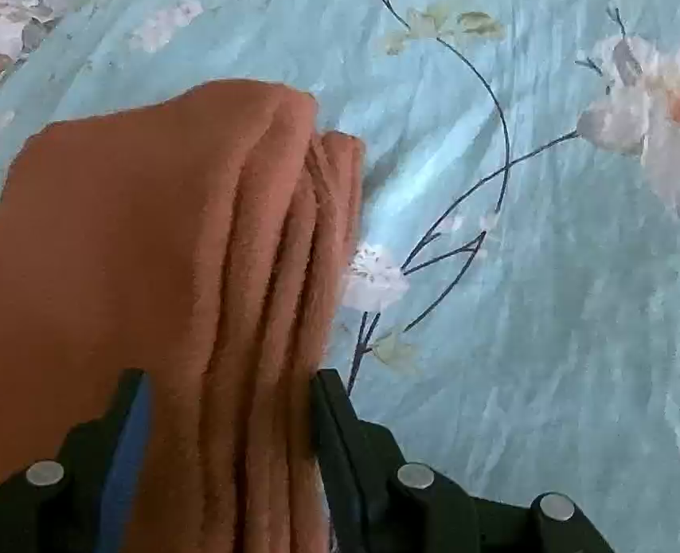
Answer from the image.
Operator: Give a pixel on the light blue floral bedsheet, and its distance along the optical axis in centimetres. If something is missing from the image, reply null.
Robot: (590, 289), 15.9 centimetres
